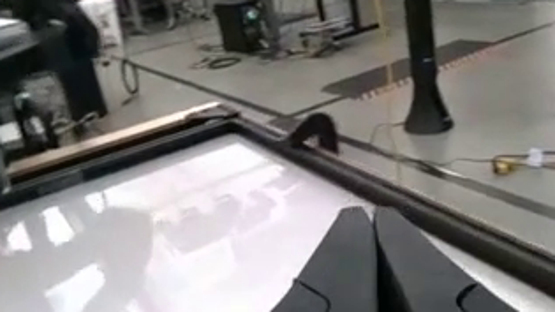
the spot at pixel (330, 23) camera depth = 5.23 metres.
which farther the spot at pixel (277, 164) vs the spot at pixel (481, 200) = The spot at pixel (481, 200).
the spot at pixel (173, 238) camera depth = 0.53 metres.
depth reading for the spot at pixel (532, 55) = 4.00 metres.
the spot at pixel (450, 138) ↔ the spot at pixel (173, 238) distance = 2.56 metres.
